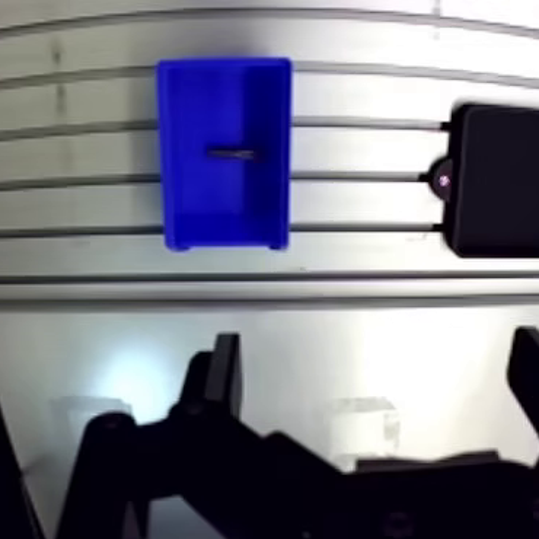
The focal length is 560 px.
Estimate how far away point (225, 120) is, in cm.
47.9
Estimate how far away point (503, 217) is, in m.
0.52
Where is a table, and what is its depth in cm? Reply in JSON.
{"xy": [364, 313], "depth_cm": 55.4}
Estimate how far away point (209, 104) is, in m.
0.47
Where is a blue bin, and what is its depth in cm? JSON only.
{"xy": [193, 204], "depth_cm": 51.0}
